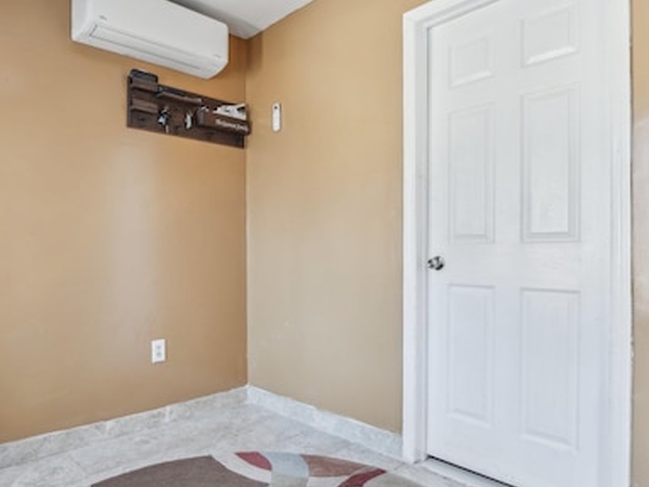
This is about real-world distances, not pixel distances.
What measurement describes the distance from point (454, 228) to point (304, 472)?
49.7 inches

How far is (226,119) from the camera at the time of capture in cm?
287

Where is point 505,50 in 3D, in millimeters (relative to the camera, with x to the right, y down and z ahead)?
(722, -767, 2015)

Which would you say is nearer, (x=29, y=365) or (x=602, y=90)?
(x=602, y=90)

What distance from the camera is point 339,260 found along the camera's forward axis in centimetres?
250

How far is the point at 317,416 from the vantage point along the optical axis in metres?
2.53

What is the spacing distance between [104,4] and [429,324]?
212 centimetres

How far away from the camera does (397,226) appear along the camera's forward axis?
227cm

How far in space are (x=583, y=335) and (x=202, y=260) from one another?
199 cm

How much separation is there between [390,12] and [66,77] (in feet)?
5.22

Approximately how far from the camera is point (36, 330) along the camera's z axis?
2.14 meters

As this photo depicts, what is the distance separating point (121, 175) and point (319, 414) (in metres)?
1.67

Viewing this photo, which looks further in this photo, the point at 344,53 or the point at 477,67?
the point at 344,53

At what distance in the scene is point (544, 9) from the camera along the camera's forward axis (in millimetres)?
1920

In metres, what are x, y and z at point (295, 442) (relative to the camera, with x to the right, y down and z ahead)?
(-0.15, 1.02, 2.33)

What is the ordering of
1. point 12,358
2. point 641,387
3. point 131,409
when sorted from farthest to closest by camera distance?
point 131,409
point 12,358
point 641,387

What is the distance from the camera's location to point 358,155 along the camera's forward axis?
245cm

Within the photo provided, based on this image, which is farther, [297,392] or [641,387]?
[297,392]

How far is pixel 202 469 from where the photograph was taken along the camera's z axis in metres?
1.99

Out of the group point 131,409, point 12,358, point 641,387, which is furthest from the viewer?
point 131,409

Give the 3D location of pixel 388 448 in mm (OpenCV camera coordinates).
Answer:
(304, 986, 2203)

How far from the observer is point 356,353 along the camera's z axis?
241 centimetres

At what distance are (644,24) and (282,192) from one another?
179 centimetres
